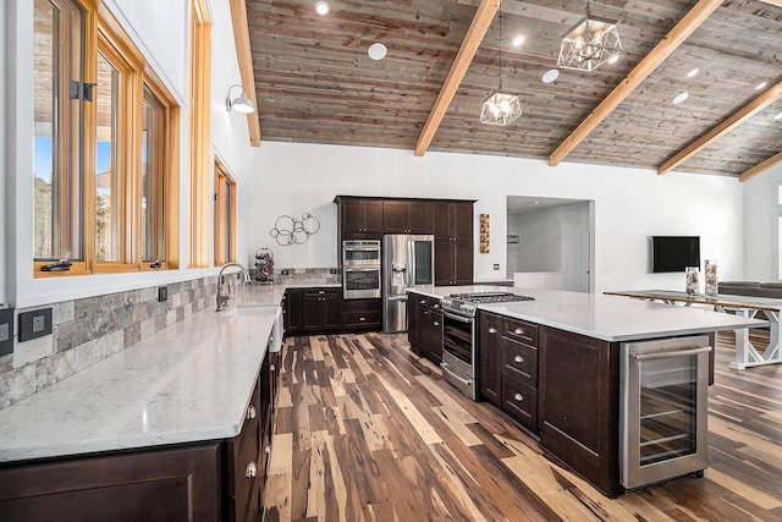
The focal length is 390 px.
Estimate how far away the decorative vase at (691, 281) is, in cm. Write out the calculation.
Endpoints: (691, 266), (692, 296)
Actual span ~ 38.1 cm
Span in pixels = sqrt((692 - 691)**2 + (296 - 266)**2) = 30 px
Depth = focal length * actual span / span in pixels = 390 * 38.1 / 30 = 495.3 cm
